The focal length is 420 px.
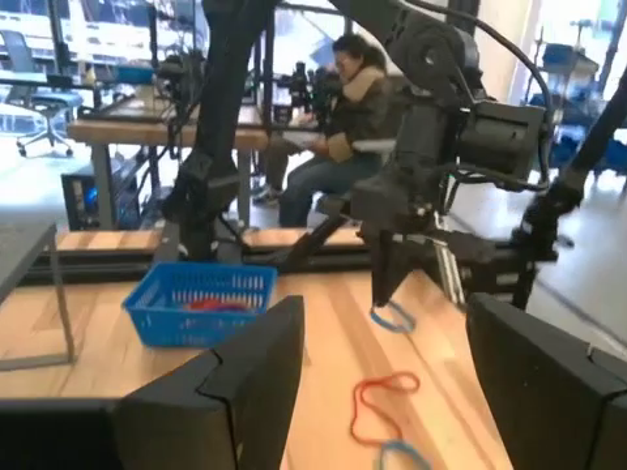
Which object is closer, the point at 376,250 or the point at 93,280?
the point at 376,250

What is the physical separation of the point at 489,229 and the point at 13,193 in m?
3.53

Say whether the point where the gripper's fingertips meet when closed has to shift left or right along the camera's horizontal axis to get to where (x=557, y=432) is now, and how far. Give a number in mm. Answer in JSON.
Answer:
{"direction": "right", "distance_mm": 20}

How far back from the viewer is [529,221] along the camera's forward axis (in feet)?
2.47

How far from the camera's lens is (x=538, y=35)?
390.6cm

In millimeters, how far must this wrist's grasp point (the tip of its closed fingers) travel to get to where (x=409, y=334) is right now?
450

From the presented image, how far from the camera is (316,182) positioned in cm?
198.6

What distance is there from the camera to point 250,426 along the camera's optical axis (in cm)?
6.6

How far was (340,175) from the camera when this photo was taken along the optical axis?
6.431 feet

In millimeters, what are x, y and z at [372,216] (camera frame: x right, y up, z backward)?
(55, 17, -381)

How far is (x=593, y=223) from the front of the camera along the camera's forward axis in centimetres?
372.9

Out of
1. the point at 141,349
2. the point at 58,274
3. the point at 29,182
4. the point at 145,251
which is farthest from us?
the point at 29,182

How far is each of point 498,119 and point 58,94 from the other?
410.1 centimetres

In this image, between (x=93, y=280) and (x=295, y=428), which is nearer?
(x=295, y=428)

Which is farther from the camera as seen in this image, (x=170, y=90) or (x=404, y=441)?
(x=170, y=90)

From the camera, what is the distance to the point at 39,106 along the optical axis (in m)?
3.68

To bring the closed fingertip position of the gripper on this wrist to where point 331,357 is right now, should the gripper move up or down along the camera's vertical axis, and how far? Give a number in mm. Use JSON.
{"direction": "down", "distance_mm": 121}

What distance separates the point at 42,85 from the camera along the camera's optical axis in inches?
139.14

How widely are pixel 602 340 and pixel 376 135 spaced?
1.55 m

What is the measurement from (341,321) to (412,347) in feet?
0.32

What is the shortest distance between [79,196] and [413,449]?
2389 millimetres

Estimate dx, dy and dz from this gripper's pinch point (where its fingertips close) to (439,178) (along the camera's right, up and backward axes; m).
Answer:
(0.100, 0.074, -0.285)

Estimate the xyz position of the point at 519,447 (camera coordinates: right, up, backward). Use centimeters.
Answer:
(4.0, -4.1, -7.8)

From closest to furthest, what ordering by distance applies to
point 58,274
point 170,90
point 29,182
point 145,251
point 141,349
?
point 58,274, point 141,349, point 145,251, point 170,90, point 29,182

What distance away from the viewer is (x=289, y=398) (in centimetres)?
8.9

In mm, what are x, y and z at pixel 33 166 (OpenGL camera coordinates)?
(-2407, 592, -3870)

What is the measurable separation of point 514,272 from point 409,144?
1.550ft
